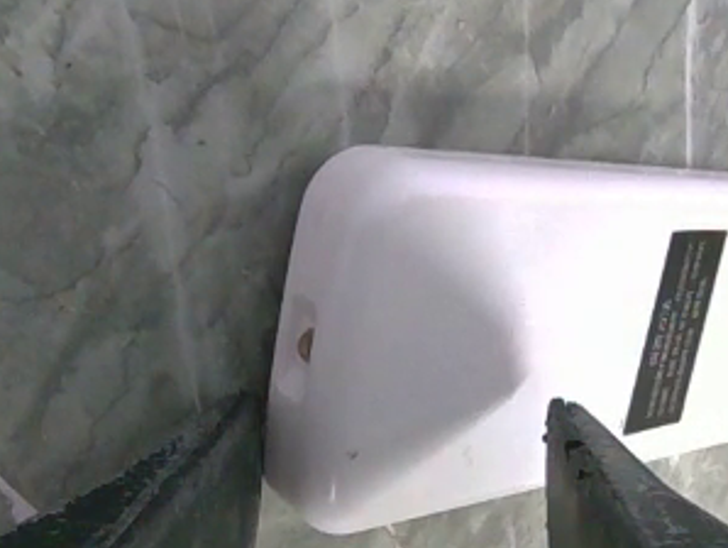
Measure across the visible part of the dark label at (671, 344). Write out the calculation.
Actual span ≈ 3.5 cm
Edge pixels: (651, 426), (700, 231)
Span in the image = √((700 − 651)² + (426 − 231)²) = 201 px
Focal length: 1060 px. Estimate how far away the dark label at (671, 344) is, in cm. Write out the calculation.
Depth = focal length × actual span ÷ span in the image = 1060 × 3.5 ÷ 201 = 18.5 cm
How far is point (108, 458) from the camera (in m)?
0.141
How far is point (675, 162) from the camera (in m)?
0.199
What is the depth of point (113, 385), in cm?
13.8
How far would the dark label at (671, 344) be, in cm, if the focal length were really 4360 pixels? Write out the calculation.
Depth = focal length × actual span ÷ span in the image = 4360 × 3.5 ÷ 201 = 75.9 cm
